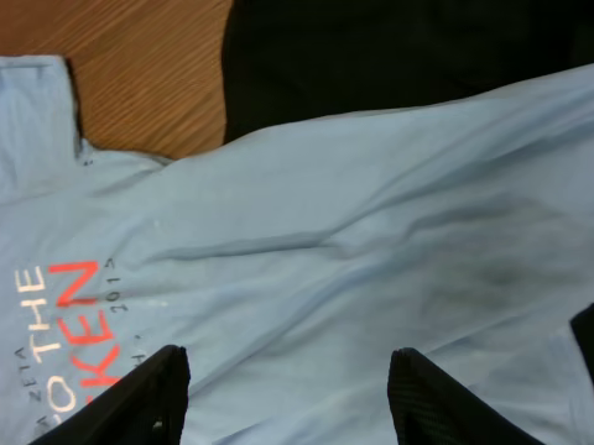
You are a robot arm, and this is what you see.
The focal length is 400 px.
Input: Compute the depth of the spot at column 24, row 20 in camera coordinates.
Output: Roughly 34.5 cm
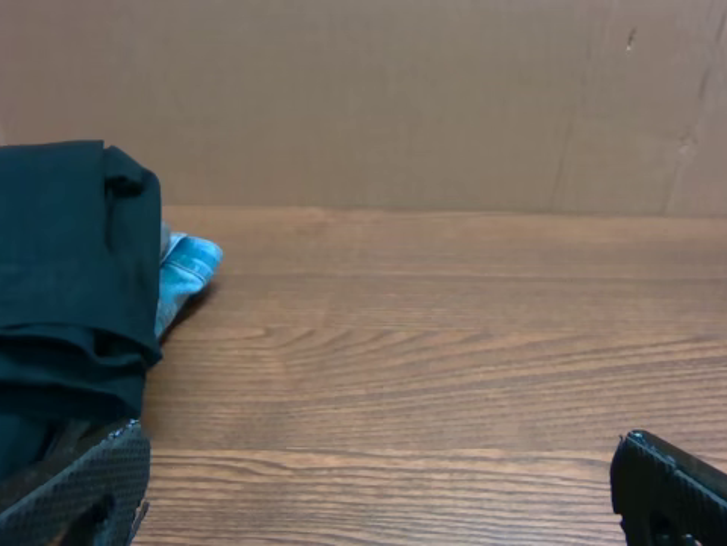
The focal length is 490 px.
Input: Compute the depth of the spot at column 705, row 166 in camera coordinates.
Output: Roughly 58.6 cm
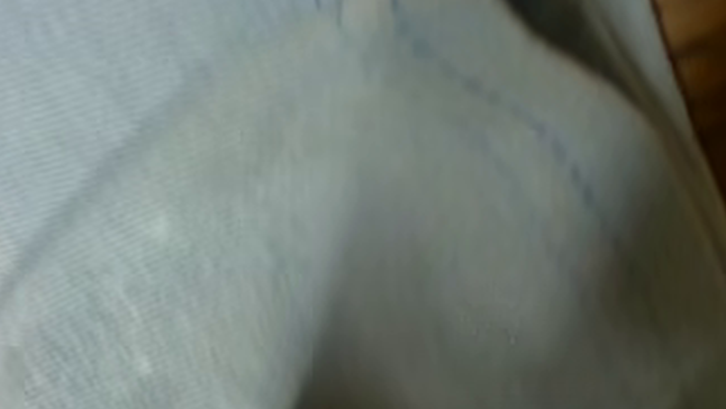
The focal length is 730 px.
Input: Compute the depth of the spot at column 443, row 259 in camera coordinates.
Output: Roughly 8.2 cm
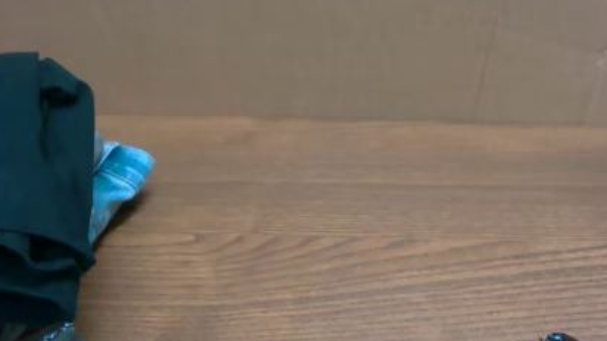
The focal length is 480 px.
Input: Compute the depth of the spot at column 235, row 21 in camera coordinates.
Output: Roughly 56.2 cm
